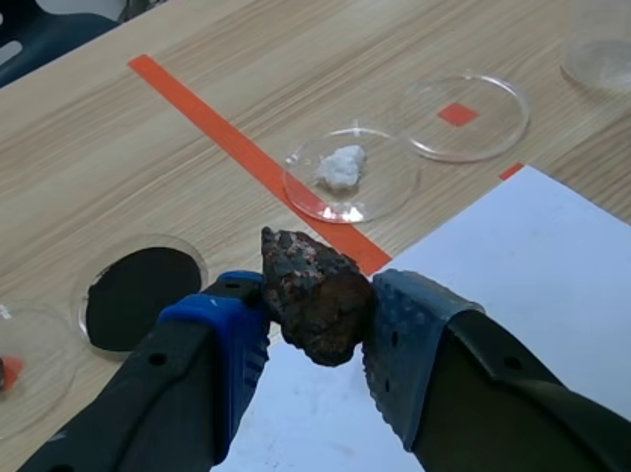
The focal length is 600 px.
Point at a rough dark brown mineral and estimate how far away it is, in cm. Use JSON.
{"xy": [313, 293], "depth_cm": 13.4}
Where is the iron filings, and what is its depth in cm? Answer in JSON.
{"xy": [141, 293], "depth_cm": 37.5}
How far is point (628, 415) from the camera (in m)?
0.285
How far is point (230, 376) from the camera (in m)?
0.123
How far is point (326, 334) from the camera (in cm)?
13.9
